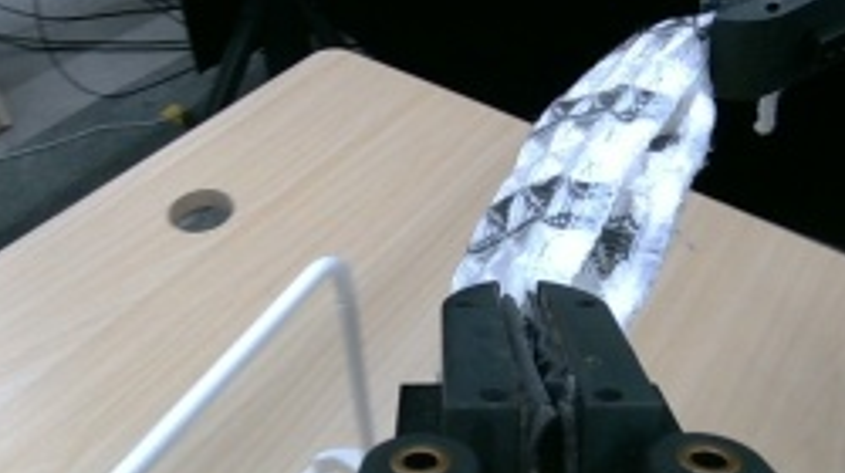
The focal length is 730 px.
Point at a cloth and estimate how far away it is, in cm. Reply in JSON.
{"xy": [576, 224], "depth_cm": 13.7}
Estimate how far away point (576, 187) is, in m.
0.14
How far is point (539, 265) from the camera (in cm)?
13.1
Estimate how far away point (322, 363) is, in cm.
46.8
